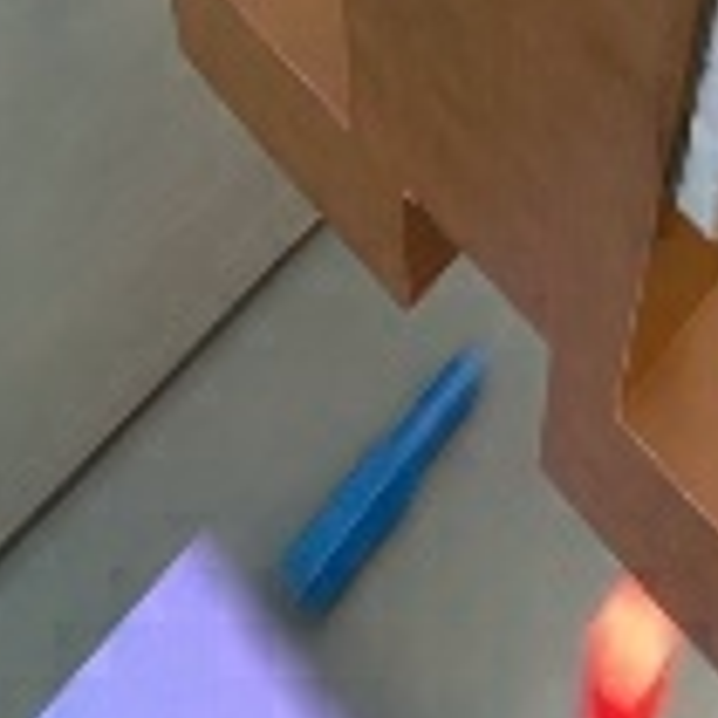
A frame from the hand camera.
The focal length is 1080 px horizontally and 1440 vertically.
I want the one farther from the camera, the point at 666,324 or the point at 153,386.
Answer: the point at 153,386
Does the camera see the point at 632,201 at a greater distance than the point at 700,618? Yes or no?
Answer: no
Give the depth of the point at 235,482 relative to the camera. Round it. Spell it out.
Answer: forty-five centimetres
Tell me how far into the scene the point at 359,659 sits, measured from the camera. Round it. Spell it out.
Answer: forty-one centimetres
The point at 454,311 is how far from the camera? Round it. Spell it out.
Answer: forty-seven centimetres
